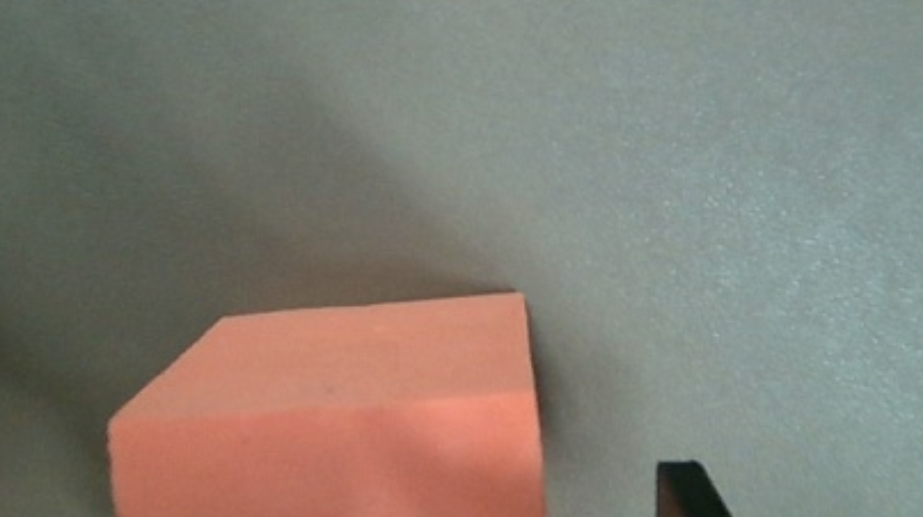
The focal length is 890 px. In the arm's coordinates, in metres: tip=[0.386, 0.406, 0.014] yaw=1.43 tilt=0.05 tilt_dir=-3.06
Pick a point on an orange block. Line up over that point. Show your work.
Orange block: pixel (326, 476)
Where the gripper would land: (398, 476)
Offset right in the image ≈ -0.007 m
Offset up in the image ≈ 0.018 m
Image right, in the arm's axes = (cos(yaw), sin(yaw)) = (cos(1.43), sin(1.43)) = (0.140, 0.990)
Image up, in the arm's axes = (-sin(yaw), cos(yaw)) = (-0.990, 0.140)
Move = offset right × image right + offset up × image up = -0.007 × (0.140, 0.990) + 0.018 × (-0.990, 0.140) = (-0.019, -0.004) m
Target = tip + move = (0.386, 0.406) + (-0.019, -0.004) = (0.367, 0.402) m
Length of the move = √((-0.019)² + (-0.004)²) = 0.019 m
Lined up already (within 0.02 m)? 0.019 < 0.02, so yes
